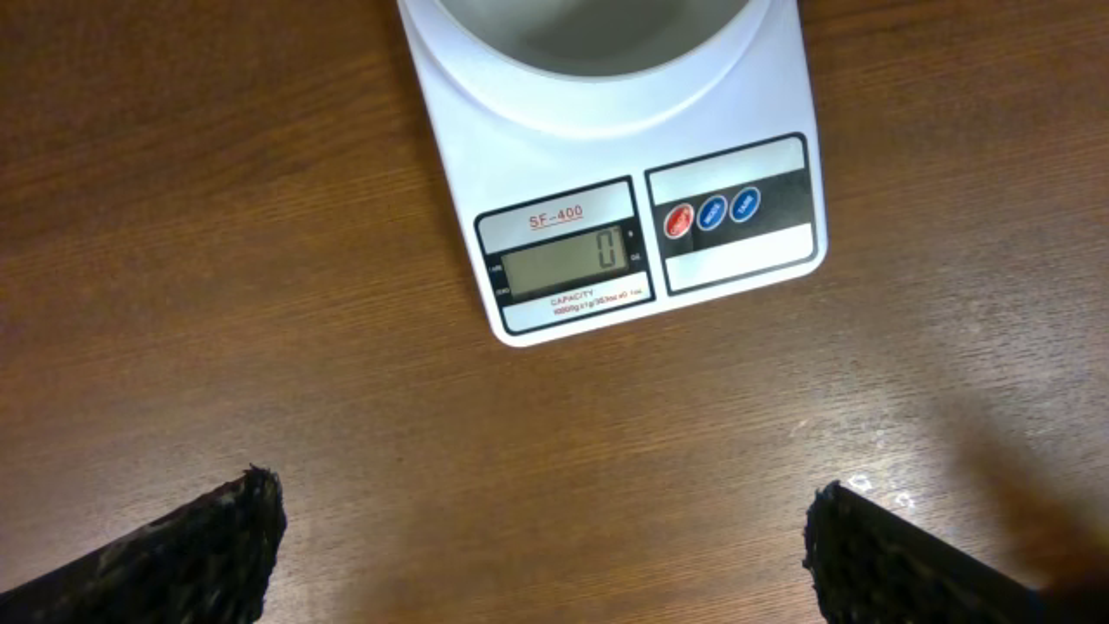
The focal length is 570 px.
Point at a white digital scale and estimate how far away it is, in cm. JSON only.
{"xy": [621, 106], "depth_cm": 21.6}
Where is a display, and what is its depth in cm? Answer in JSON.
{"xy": [572, 259], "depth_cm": 24.3}
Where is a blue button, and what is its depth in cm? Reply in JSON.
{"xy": [745, 205], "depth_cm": 23.9}
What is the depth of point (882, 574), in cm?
7.9
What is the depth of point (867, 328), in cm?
27.0
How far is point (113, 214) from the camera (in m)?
0.25
